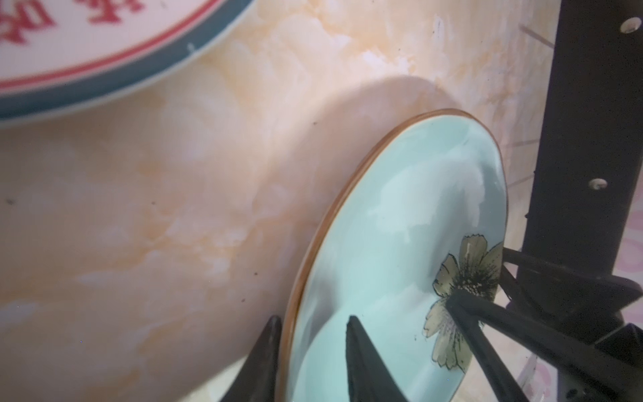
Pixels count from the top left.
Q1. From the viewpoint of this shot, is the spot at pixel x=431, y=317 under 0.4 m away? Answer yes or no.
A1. Yes.

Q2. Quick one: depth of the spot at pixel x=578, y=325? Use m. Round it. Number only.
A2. 0.16

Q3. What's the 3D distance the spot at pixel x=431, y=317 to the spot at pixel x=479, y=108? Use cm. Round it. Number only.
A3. 15

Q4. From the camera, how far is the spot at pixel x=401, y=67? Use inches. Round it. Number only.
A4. 5

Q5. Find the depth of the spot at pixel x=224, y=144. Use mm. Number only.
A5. 75

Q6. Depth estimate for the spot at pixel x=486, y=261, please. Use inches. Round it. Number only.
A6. 7

